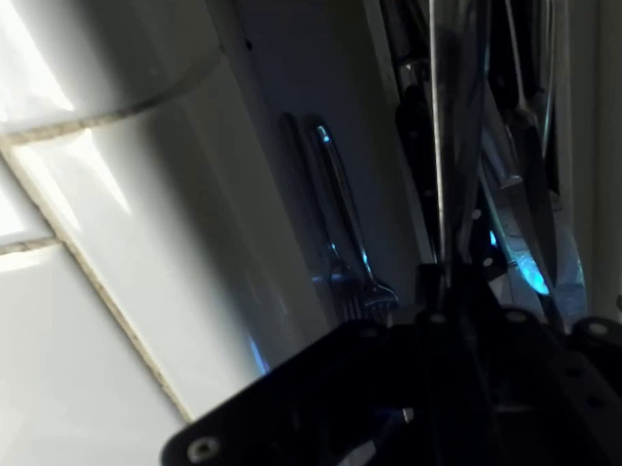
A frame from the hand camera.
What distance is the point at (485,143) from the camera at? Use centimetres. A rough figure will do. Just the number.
25
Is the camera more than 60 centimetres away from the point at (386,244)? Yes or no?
no
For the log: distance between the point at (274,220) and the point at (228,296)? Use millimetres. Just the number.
33
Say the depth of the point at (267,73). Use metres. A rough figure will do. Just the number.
0.28
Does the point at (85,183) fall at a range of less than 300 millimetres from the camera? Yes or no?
yes
